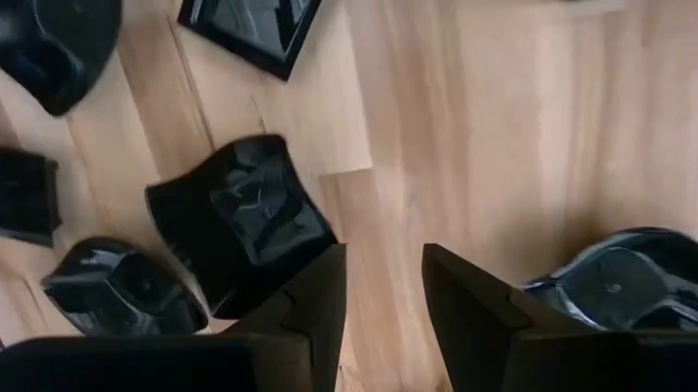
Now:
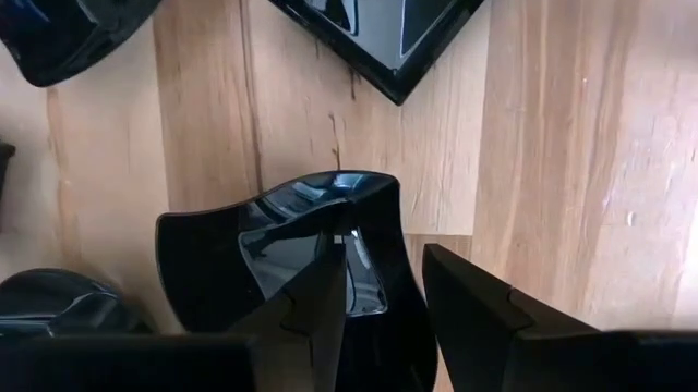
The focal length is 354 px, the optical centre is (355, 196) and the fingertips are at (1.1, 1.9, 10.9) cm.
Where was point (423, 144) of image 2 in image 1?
[321, 104]
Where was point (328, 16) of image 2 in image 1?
[237, 33]
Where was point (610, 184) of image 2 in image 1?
[467, 110]
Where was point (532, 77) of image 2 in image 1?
[388, 40]
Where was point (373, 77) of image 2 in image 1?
[267, 66]
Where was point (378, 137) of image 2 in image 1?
[287, 106]
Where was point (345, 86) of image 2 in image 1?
[255, 75]
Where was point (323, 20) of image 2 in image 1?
[232, 36]
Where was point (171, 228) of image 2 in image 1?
[156, 194]
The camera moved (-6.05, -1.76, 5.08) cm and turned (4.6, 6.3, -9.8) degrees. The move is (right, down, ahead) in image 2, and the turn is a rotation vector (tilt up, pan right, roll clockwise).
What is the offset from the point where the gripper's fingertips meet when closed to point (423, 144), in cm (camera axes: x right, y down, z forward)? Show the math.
In image 1: (321, 104)
Lens distortion: small
With the camera's turn undone = (321, 104) rotated by (-4.6, -6.3, 9.8) degrees = (296, 125)
Parallax in x = 296 − 423 = -127 px
Pixels from centre = 296 − 355 = -59 px
Depth = (focal length × move right − pixels from centre × move ahead) ÷ parallax = (354 × (-6.05) − (-59) × 5.08) ÷ (-127) = (-2141.7 − (-299.72)) ÷ (-127) = -1841.98 ÷ (-127) = 14.5 cm
Right of the camera = (x − centre x) × depth ÷ focal length = (423 − 355) × 14.5 ÷ 354 = 2.8 cm
Down from the camera = (y − centre y) × depth ÷ focal length = (144 − 196) × 14.5 ÷ 354 = -2.1 cm
Offset = (right, down, depth) − fingertips = (2.8, -2.1, 14.5) − (1.1, 1.9, 10.9) = (1.7, -4.0, 3.6) cm
Is that point where the fingertips would close? no
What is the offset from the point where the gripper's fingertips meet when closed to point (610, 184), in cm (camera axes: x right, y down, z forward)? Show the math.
In image 1: (467, 110)
Lens distortion: small
With the camera's turn undone = (467, 110) rotated by (-4.6, -6.3, 9.8) degrees = (434, 158)
Parallax in x = 434 − 610 = -176 px
Pixels from centre = 434 − 355 = 79 px
Depth = (focal length × move right − pixels from centre × move ahead) ÷ parallax = (354 × (-6.05) − 79 × 5.08) ÷ (-176) = (-2141.7 − 401.32) ÷ (-176) = -2543.02 ÷ (-176) = 14.4 cm
Right of the camera = (x − centre x) × depth ÷ focal length = (610 − 355) × 14.4 ÷ 354 = 10.4 cm
Down from the camera = (y − centre y) × depth ÷ focal length = (184 − 196) × 14.4 ÷ 354 = -0.5 cm
Offset = (right, down, depth) − fingertips = (10.4, -0.5, 14.4) − (1.1, 1.9, 10.9) = (9.3, -2.4, 3.5) cm
Is that point where the fingertips would close? no
